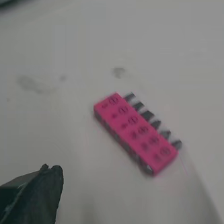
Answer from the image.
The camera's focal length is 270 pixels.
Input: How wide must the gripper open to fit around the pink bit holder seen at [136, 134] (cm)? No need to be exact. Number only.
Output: 2
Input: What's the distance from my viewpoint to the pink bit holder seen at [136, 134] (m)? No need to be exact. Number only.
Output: 0.14
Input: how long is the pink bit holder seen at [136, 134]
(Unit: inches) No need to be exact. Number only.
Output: 2
